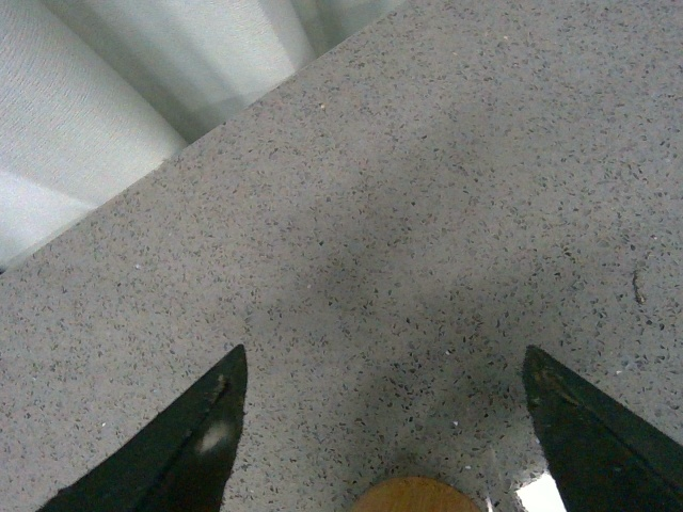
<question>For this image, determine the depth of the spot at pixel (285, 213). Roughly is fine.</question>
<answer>~25 cm</answer>
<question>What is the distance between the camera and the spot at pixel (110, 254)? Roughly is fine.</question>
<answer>~28 cm</answer>
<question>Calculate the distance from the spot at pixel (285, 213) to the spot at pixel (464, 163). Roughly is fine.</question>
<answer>~11 cm</answer>
